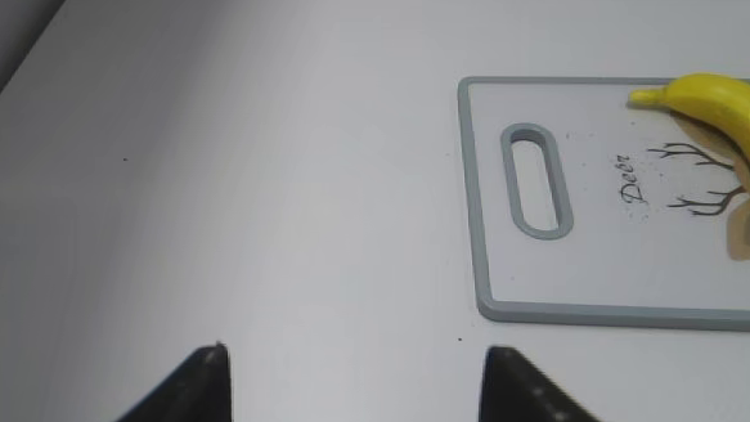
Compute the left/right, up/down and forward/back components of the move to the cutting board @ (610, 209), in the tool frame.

Go 178 mm to the right, 68 mm down and 308 mm forward.

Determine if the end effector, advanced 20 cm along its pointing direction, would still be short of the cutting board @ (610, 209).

Yes

